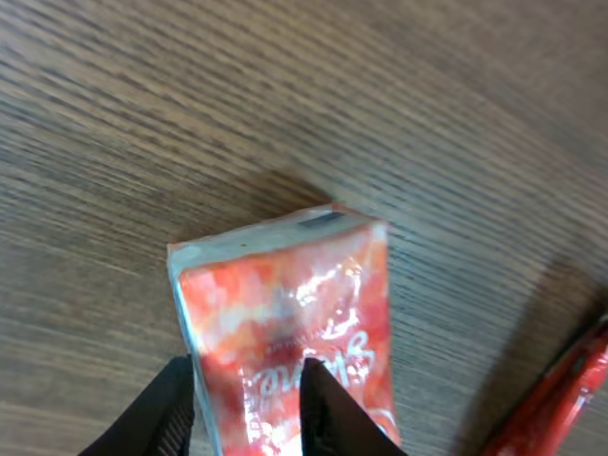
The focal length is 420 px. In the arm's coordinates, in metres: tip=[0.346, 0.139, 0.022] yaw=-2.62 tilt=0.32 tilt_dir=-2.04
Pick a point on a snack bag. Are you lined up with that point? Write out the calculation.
Snack bag: at (280, 282)
Going straight down, the gripper lands at: (245, 377)
Error right in the picture ≈ 0.008 m
Error up in the picture ≈ 0.023 m
Picture right, in the arm's axes = (cos(yaw), sin(yaw)) = (cos(-2.62), sin(-2.62)) = (-0.867, -0.498)
Picture up, in the arm's axes = (-sin(yaw), cos(yaw)) = (0.498, -0.867)
Move = error right * picture right + error up * picture up = 0.008 * (-0.867, -0.498) + 0.023 * (0.498, -0.867) = (0.005, -0.024) m
Target = tip + move = (0.346, 0.139) + (0.005, -0.024) = (0.351, 0.115) m
Length of the move = sqrt(0.005^2 + (-0.024)^2) = 0.025 m
Lined up (within 0.02 m)? 0.025 >= 0.02, so no
